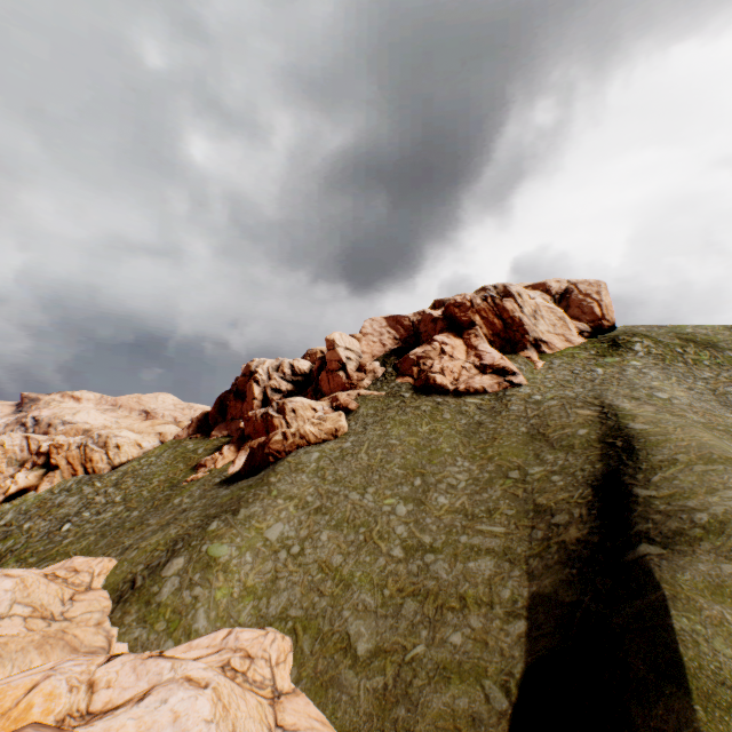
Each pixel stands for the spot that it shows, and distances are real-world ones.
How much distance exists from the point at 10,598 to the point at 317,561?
15.7 m

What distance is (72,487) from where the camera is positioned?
48281 mm

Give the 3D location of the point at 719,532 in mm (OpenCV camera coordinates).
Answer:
(13095, 6156, 13539)

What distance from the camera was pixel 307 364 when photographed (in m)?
62.0

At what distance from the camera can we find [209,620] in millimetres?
19641

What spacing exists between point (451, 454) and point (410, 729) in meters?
19.8

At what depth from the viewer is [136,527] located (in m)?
32.6

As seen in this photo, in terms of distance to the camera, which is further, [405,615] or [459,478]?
[459,478]

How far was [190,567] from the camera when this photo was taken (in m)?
22.8

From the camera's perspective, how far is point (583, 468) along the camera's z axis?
23.6 metres

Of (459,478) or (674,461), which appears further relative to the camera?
(459,478)

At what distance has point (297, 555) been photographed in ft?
76.5

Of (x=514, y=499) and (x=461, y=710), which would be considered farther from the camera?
(x=514, y=499)

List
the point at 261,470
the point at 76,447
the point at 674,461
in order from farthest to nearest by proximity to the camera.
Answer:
1. the point at 76,447
2. the point at 261,470
3. the point at 674,461

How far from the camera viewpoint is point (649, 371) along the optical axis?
3950cm

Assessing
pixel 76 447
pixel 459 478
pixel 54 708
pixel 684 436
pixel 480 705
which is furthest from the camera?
pixel 76 447

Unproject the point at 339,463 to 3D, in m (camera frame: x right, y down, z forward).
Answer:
(-2.35, 8.54, 31.95)

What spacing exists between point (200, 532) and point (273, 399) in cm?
3104

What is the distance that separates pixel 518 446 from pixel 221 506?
24.6 meters

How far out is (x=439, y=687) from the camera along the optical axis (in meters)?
14.2

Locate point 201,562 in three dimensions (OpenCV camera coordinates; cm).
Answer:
(-1034, 1235, 2305)

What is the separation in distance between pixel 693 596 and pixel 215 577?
73.8ft

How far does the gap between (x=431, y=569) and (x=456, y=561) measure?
147 cm
